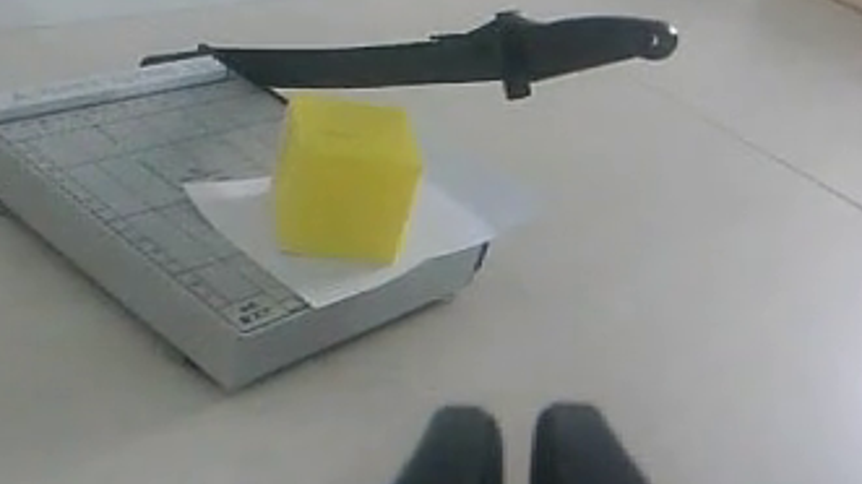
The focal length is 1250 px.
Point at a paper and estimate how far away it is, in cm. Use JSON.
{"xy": [446, 225], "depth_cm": 69.7}
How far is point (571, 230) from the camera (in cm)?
81.7
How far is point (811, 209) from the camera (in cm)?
95.5
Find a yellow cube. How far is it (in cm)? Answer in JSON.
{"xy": [350, 165], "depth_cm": 61.4}
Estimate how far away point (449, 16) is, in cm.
107.5
